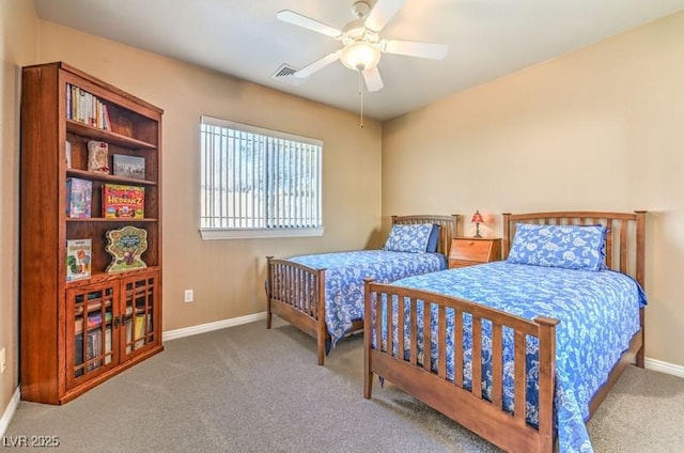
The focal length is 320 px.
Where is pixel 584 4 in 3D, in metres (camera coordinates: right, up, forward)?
(1.72, 1.57, 2.26)

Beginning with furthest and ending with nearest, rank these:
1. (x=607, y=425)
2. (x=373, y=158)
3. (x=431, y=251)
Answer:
1. (x=373, y=158)
2. (x=431, y=251)
3. (x=607, y=425)

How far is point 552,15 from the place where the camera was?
2.37 metres

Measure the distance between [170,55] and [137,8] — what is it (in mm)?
692

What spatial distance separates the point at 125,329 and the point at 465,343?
8.06ft

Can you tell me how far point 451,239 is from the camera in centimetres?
396

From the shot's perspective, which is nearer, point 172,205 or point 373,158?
point 172,205

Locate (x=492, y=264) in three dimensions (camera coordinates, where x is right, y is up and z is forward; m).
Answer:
(1.34, -0.34, 2.83)

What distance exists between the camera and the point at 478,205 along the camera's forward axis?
12.2 feet

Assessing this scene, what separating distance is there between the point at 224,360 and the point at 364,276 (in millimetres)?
1357

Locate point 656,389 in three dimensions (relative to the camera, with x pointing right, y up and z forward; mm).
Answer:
(2164, -1120, 2188)

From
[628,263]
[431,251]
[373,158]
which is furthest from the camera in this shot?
[373,158]

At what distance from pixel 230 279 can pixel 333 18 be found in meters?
2.63

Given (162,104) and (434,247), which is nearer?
(162,104)

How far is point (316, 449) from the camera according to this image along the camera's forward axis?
5.23ft

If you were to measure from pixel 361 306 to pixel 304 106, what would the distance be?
2.63 meters

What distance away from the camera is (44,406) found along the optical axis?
1.93 m

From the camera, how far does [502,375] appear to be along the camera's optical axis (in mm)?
1369

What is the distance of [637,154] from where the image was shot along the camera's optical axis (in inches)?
102

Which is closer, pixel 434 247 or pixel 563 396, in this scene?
pixel 563 396

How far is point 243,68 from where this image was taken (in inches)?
127

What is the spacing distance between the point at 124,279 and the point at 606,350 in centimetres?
319

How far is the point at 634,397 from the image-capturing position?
81.7 inches
